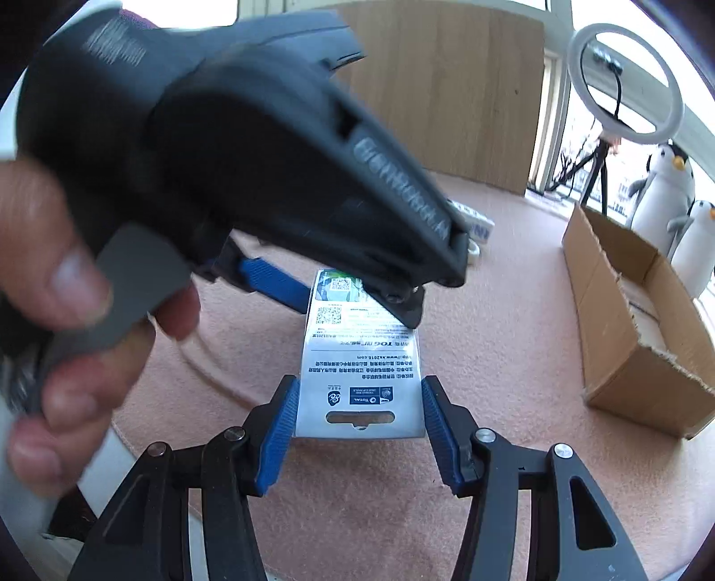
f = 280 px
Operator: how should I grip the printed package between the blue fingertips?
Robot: Squeeze it lightly by its two side edges so the packaging doesn't get crushed.
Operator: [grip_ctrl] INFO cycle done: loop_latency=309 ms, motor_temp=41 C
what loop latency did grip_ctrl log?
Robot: 309 ms
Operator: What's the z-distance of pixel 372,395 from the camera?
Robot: 114 millimeters
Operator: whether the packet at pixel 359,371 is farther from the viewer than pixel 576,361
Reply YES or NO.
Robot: NO
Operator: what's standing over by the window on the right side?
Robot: ring light on a tripod, two penguin figures
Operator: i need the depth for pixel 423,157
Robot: 483 millimeters
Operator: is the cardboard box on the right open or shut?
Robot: open at the top
